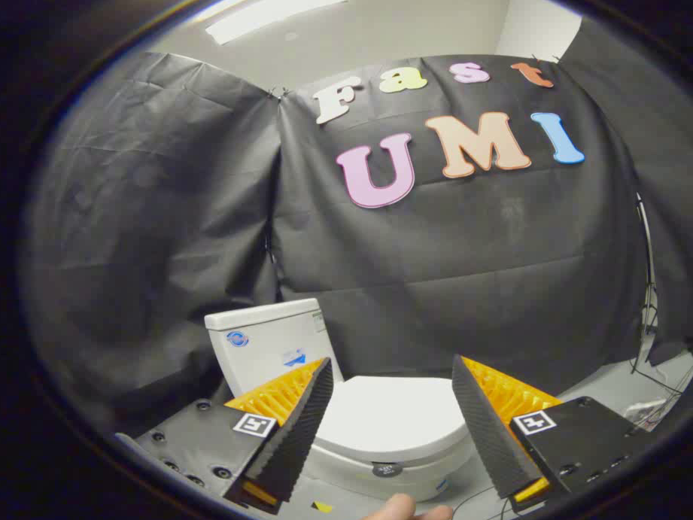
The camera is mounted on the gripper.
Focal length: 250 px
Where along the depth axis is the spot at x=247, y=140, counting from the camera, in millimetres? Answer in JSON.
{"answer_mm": 969}

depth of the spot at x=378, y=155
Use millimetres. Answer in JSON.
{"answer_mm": 849}

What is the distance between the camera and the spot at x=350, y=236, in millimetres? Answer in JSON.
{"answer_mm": 891}

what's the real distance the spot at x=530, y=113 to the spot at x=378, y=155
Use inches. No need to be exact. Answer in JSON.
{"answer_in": 26}

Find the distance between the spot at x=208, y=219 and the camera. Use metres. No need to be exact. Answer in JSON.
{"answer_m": 0.80}

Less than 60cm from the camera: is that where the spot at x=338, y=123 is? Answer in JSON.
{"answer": false}

